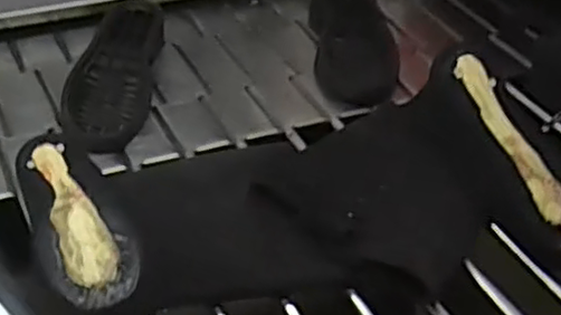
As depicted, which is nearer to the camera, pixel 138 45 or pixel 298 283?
pixel 298 283

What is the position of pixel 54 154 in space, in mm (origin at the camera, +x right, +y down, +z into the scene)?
(-207, -4, 651)

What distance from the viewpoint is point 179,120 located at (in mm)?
867

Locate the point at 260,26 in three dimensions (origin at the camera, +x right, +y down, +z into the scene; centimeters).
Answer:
(-3.2, -18.5, 107.3)

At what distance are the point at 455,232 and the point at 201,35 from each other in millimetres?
471

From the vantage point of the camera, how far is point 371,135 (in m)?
0.822

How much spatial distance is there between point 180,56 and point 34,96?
20.1 cm

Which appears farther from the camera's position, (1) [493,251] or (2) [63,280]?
(1) [493,251]

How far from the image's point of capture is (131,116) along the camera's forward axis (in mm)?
852

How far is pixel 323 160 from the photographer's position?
0.795m

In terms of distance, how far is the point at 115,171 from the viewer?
78.7 cm

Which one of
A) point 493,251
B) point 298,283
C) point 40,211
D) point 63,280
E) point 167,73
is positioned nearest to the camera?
point 63,280

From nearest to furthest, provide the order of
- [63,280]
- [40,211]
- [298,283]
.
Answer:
[63,280] < [40,211] < [298,283]

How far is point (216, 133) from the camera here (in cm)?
86.0

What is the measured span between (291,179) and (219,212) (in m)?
0.085

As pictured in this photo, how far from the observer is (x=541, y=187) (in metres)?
0.751

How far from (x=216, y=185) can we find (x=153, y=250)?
0.377 feet

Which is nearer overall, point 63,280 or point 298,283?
point 63,280

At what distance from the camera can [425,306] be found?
0.677 metres

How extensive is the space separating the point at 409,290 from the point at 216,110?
1.118 ft

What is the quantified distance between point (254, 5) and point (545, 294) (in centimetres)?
58.9

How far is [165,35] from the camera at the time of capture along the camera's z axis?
101.0 centimetres

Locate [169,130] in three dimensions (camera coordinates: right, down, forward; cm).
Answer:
(-13.0, -3.2, 85.0)
